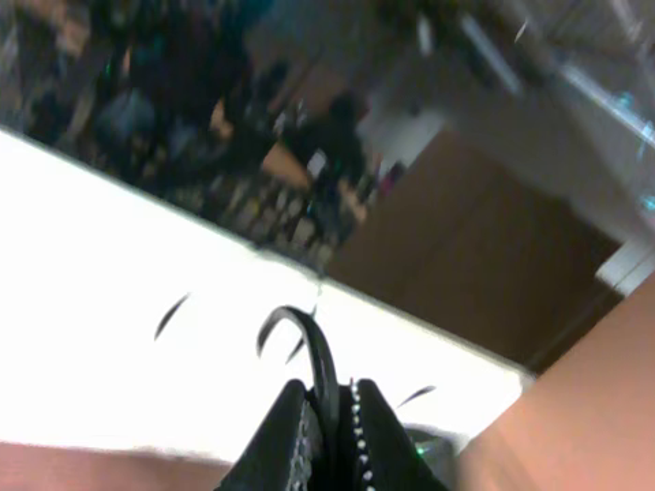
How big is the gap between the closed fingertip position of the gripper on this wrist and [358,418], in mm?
18

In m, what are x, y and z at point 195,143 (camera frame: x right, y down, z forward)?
(-0.156, -0.121, 0.527)

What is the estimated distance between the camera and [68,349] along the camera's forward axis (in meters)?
0.550

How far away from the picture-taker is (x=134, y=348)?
58.5 centimetres

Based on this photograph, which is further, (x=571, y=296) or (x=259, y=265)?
(x=571, y=296)

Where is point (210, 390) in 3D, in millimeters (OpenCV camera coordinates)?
(-179, 223, 681)

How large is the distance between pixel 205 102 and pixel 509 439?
3.308 ft

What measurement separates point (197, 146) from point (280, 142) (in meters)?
0.104

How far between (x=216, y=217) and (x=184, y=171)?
0.077m

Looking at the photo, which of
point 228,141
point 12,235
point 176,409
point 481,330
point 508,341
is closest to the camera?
point 12,235

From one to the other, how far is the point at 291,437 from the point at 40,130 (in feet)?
1.647

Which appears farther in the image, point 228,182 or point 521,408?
point 521,408

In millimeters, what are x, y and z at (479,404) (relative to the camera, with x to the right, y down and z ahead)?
(355, 371, 1026)

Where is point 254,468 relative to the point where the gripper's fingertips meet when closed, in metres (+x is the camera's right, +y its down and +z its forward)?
(-0.010, -0.003, -0.035)

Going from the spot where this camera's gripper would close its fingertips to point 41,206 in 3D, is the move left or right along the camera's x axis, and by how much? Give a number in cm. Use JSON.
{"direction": "left", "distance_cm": 28.6}

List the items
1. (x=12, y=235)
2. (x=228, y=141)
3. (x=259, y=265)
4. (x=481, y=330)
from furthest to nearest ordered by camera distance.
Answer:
(x=481, y=330) > (x=259, y=265) > (x=228, y=141) > (x=12, y=235)

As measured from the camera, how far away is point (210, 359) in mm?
644

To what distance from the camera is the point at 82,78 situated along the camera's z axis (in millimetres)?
446

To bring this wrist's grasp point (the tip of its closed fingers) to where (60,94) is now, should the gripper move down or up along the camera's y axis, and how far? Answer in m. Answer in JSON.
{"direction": "up", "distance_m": 0.185}

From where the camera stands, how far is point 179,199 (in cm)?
55.3

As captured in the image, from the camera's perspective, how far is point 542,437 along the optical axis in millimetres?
996

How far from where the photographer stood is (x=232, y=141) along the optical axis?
544 mm

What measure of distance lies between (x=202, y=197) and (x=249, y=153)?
81mm

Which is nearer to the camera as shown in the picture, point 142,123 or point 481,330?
point 142,123

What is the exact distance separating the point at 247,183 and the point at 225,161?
0.043 m

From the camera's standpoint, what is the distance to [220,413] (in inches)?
28.34

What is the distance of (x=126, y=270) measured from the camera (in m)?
0.516
